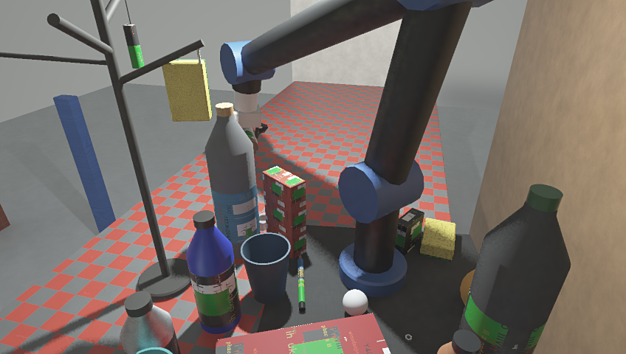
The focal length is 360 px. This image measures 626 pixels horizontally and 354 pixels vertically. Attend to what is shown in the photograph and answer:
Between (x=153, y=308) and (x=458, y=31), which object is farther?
(x=153, y=308)

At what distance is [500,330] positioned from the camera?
16.57 inches

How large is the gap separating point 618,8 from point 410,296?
88.7 cm

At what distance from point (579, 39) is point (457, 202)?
174.2 cm

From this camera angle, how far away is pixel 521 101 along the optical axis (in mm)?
1559

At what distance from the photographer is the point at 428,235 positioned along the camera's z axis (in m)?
0.761

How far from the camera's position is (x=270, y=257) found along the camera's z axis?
67.2cm

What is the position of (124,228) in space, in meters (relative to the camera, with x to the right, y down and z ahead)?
(-0.436, 0.119, 0.841)

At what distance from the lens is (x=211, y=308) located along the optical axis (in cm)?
56.0

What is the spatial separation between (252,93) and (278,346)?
2.026 ft

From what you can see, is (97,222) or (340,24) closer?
(340,24)

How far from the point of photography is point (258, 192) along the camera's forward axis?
0.985m

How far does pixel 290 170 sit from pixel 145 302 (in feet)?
2.272

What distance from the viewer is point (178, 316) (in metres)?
0.620

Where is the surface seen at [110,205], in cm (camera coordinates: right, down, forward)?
(-121.5, 17.0, 218.1)

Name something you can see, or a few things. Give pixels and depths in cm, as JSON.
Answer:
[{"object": "cup", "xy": [266, 274], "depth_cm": 59.7}, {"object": "bottle", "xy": [147, 326], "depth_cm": 44.2}, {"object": "sponge", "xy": [438, 240], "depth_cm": 74.8}, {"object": "marker", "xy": [301, 285], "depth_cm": 66.7}]

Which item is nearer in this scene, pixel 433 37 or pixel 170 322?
pixel 433 37

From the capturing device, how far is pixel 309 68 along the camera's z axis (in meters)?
2.033
